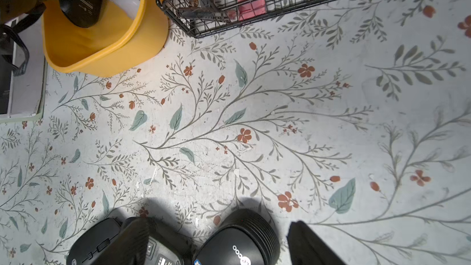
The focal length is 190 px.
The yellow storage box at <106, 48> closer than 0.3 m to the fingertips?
yes

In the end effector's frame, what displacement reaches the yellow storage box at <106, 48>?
It's 12.6 cm left, 5.9 cm up and 16.0 cm forward.

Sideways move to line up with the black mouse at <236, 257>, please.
About 1.5 cm right, I think.

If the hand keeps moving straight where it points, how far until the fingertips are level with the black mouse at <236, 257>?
Roughly 4.6 cm.

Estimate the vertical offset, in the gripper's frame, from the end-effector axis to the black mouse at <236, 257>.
For the arm to point straight at the black mouse at <236, 257>, its up/down shift in the tool frame is 10.0 cm down.

